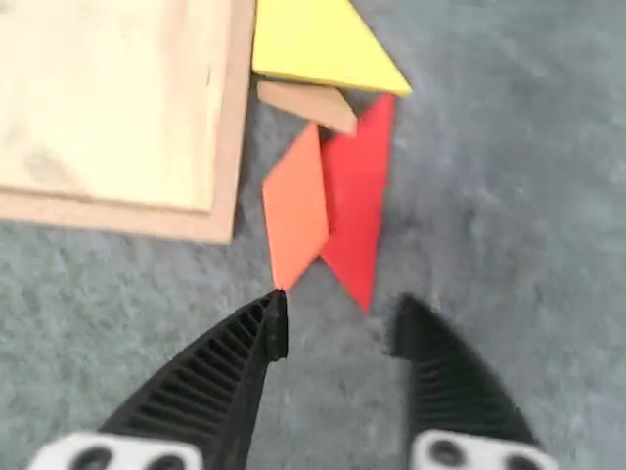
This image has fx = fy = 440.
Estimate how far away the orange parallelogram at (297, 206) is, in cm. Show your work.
Real span ~ 2.7 cm
Endpoints: (263, 210), (325, 203)
Apparent span = sqrt((325 - 263)**2 + (210 - 203)**2) = 62 px
Depth = focal length * real span / apparent span = 440 * 2.7 / 62 = 19.2 cm
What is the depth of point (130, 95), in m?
0.18
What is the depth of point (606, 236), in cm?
22.0
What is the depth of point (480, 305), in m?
0.21
